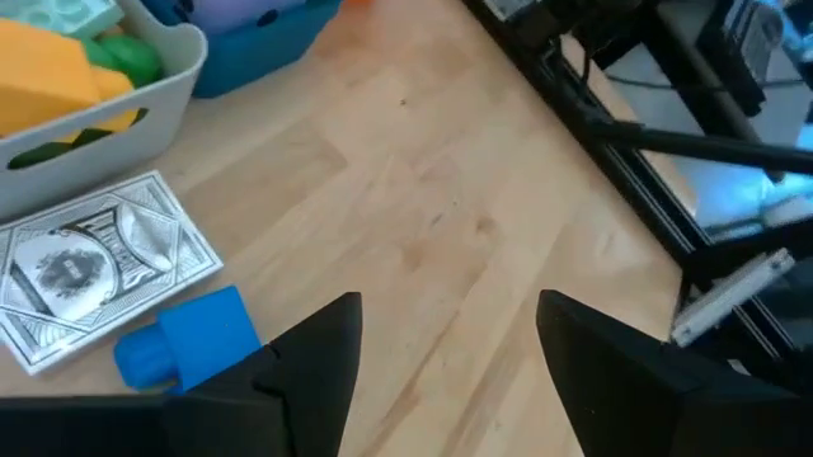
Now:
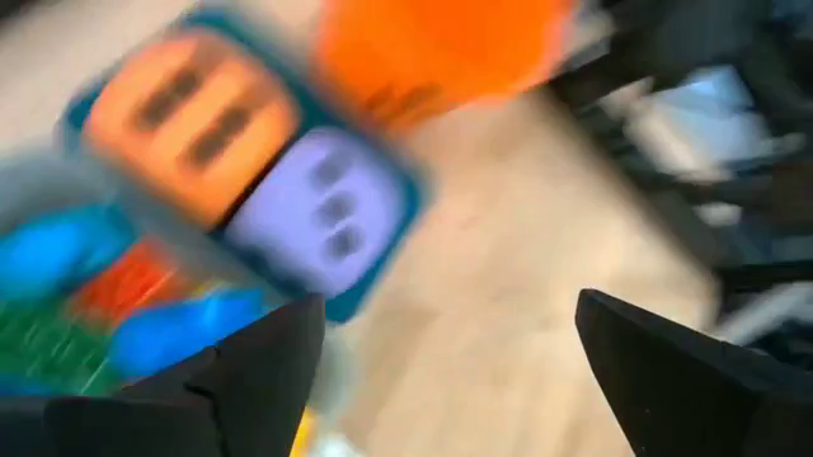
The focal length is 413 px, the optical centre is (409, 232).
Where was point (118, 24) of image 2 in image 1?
out of view
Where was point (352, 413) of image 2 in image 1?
[215, 220]
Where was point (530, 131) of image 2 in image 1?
[477, 62]
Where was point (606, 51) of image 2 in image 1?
out of view
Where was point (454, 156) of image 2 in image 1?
[392, 47]
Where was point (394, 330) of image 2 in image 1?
[291, 161]
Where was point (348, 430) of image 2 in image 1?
[204, 235]
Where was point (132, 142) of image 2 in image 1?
out of view
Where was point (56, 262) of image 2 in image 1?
out of view
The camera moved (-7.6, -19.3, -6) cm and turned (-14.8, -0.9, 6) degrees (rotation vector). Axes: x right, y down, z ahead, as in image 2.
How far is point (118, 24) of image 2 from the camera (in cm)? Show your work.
In image 1: out of view, so can't triangulate
Estimated depth ~ 27.5 cm
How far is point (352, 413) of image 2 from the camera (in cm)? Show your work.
In image 1: (215, 220)
Lens distortion: small
Corrected for the turn = (215, 220) rotated by (14.8, 0.9, -6) degrees = (210, 132)
Shift in y = 132 - 413 = -281 px
Pixels from centre = 132 - 232 = -100 px
Depth = (focal length * move down - pixels from centre * move ahead) / shift = (413 * (-19.3) - (-100) * (-6)) / (-281) = (-7970.9 - 600) / (-281) = -8570.9 / (-281) = 30.5 cm
